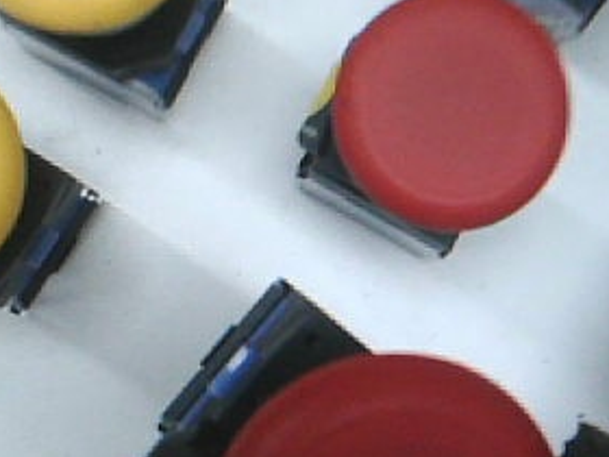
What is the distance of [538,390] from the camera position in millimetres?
240

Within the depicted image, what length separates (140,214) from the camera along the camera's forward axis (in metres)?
0.24

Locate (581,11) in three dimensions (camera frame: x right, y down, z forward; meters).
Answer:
(0.059, -0.046, 0.223)

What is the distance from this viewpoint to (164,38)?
205 millimetres

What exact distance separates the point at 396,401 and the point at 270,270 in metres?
0.13

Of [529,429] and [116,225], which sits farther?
[116,225]

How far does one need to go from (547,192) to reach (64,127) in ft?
0.36

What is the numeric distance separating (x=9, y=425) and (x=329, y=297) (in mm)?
74

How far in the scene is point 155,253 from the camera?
0.24 metres

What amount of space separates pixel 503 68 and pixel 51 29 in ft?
0.23

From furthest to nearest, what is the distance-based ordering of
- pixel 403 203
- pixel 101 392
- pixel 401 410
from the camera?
pixel 101 392 → pixel 403 203 → pixel 401 410

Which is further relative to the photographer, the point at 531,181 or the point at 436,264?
the point at 436,264

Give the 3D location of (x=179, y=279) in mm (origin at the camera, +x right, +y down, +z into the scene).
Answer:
(-27, 11, 238)

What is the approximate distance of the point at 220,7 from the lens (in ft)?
0.74

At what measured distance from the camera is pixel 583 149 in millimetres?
244

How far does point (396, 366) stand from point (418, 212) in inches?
2.14

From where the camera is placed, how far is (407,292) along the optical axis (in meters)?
0.24

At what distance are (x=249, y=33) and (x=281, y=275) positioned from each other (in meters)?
0.05

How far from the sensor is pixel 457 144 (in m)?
0.17

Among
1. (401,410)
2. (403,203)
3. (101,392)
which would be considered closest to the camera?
(401,410)

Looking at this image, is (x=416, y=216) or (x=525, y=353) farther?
(x=525, y=353)

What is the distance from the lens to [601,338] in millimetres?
242

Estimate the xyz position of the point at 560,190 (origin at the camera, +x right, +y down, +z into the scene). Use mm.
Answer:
(59, -9, 244)
